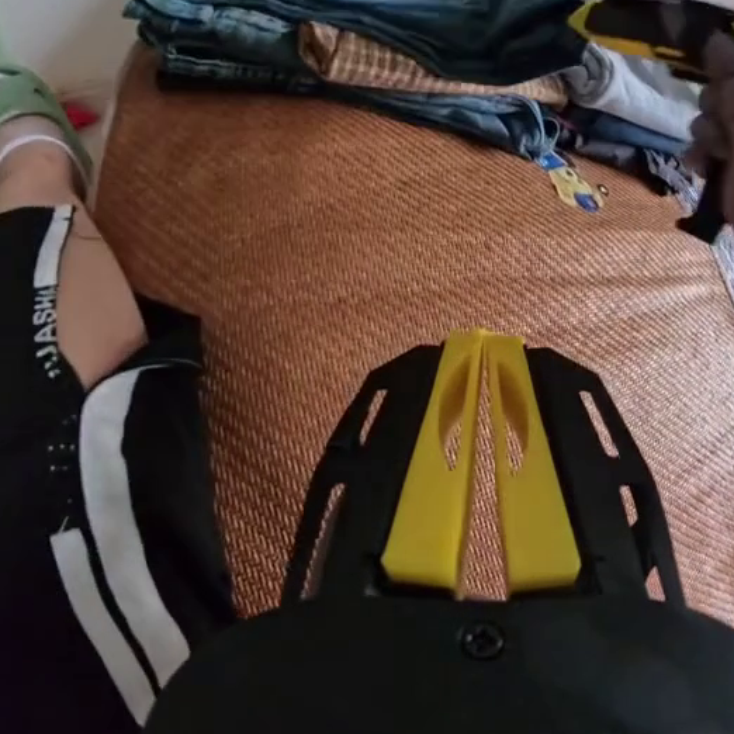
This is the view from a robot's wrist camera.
Question: Tell me the distance from the viewpoint to the spot at 376,332.
[a] 70.1 centimeters
[b] 39.6 centimeters
Answer: [b]

Question: Need the camera-distance difference: the spot at 539,166 minus the spot at 258,519.
[a] 39.2 centimeters
[b] 19.7 centimeters
[c] 77.8 centimeters
Answer: [b]

Question: how far away is the spot at 234,142 from the camera in this shot
[a] 80.5 centimeters
[b] 149.6 centimeters
[c] 43.3 centimeters
Answer: [c]

Question: I'd like to know the distance between the spot at 155,239 and the spot at 324,127.
[a] 17.2 centimeters
[b] 24.8 centimeters
Answer: [b]

Question: I want to know how far the spot at 284,243 is from the camera.
[a] 75.0 centimeters
[b] 40.7 centimeters
Answer: [b]

Question: Less than 70 centimeters between the lens and the spot at 324,127?
[a] Yes
[b] No
Answer: [a]

